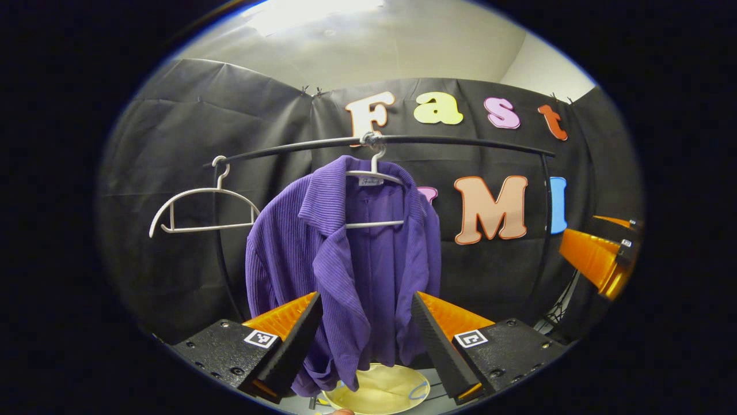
What's the camera depth reading for the black rail @ (x=449, y=142)? Tell me briefly.
Answer:
The black rail @ (x=449, y=142) appears at a camera distance of 11.9 inches.
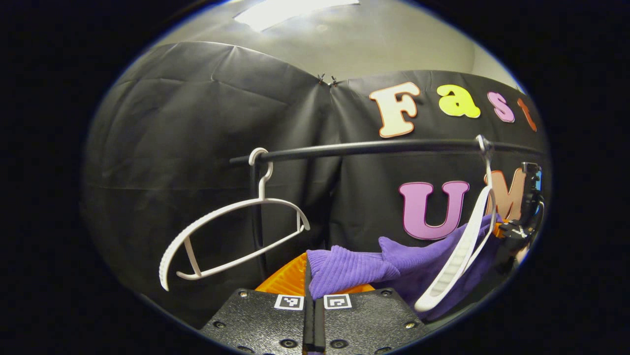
What's the camera depth reading for the black rail @ (x=373, y=146)? Tell me briefly.
Answer:
The black rail @ (x=373, y=146) appears at a camera distance of 7.1 inches.
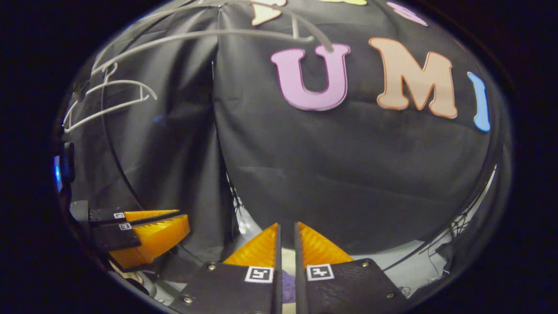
What's the camera depth reading for the surface at (x=213, y=191)? Tell me briefly.
Answer:
The surface at (x=213, y=191) appears at a camera distance of 28.7 inches.
